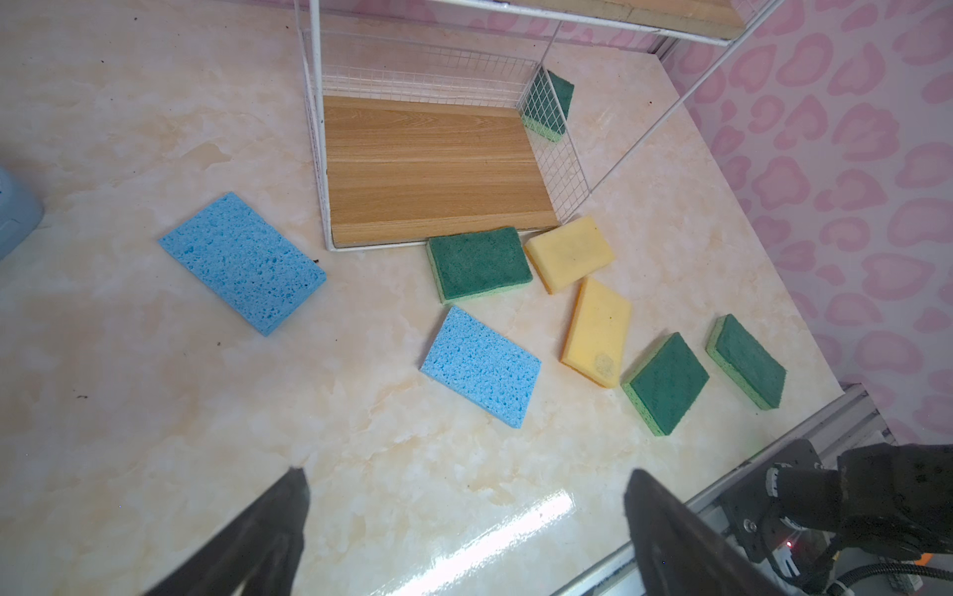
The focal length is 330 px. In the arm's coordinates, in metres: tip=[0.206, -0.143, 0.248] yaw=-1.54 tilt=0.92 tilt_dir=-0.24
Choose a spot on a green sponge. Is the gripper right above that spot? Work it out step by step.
Green sponge: pixel (663, 386)
Spot straight below the gripper: (380, 461)
Error right in the picture ≈ 0.331 m
Error up in the picture ≈ 0.074 m
Picture right, in the arm's axes = (cos(yaw), sin(yaw)) = (cos(-1.54), sin(-1.54)) = (0.031, -1.000)
Picture up, in the arm's axes = (-sin(yaw), cos(yaw)) = (1.000, 0.031)
Move = error right × picture right + error up × picture up = 0.331 × (0.031, -1.000) + 0.074 × (1.000, 0.031) = (0.084, -0.329) m
Goal = tip + move = (0.206, -0.143) + (0.084, -0.329) = (0.290, -0.472) m
Length of the move = √(0.084² + (-0.329)²) = 0.340 m
Lined up (within 0.02 m)? 0.340 ≥ 0.02, so no
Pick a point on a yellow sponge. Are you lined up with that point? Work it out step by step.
Yellow sponge: pixel (571, 251)
Spot straight below the gripper: (380, 461)
Error right in the picture ≈ 0.219 m
Error up in the picture ≈ 0.229 m
Picture right, in the arm's axes = (cos(yaw), sin(yaw)) = (cos(-1.54), sin(-1.54)) = (0.031, -1.000)
Picture up, in the arm's axes = (-sin(yaw), cos(yaw)) = (1.000, 0.031)
Move = error right × picture right + error up × picture up = 0.219 × (0.031, -1.000) + 0.229 × (1.000, 0.031) = (0.236, -0.212) m
Goal = tip + move = (0.206, -0.143) + (0.236, -0.212) = (0.442, -0.355) m
Length of the move = √(0.236² + (-0.212)²) = 0.317 m
Lined up (within 0.02 m)? 0.317 ≥ 0.02, so no
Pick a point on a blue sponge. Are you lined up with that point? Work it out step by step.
Blue sponge: pixel (226, 245)
Spot straight below the gripper: (380, 461)
Error right in the picture ≈ -0.157 m
Error up in the picture ≈ 0.173 m
Picture right, in the arm's axes = (cos(yaw), sin(yaw)) = (cos(-1.54), sin(-1.54)) = (0.031, -1.000)
Picture up, in the arm's axes = (-sin(yaw), cos(yaw)) = (1.000, 0.031)
Move = error right × picture right + error up × picture up = -0.157 × (0.031, -1.000) + 0.173 × (1.000, 0.031) = (0.168, 0.162) m
Goal = tip + move = (0.206, -0.143) + (0.168, 0.162) = (0.374, 0.019) m
Length of the move = √(0.168² + 0.162²) = 0.233 m
Lined up (within 0.02 m)? 0.233 ≥ 0.02, so no
